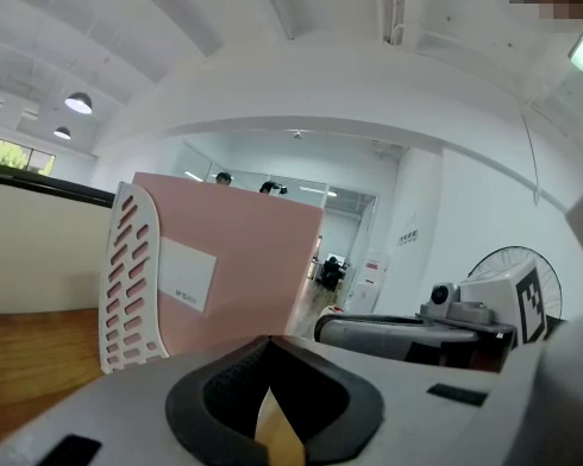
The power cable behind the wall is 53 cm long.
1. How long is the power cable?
53 cm
2. Is the camera closer to the spot at pixel (164, 133) than to the point at (186, 276)?
no
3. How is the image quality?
It is fairly soft and low in resolution, with strong wide-angle distortion.
4. What is the depth value of the spot at pixel (206, 269)?
0.14 m
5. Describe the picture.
A wide-angle view over a gripper's dark fingers shows a pink panel with a slotted white side piece, a gadget with a black-and-white marker on the right, and a white-walled room behind.
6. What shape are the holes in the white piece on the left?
Slanted, rounded slots
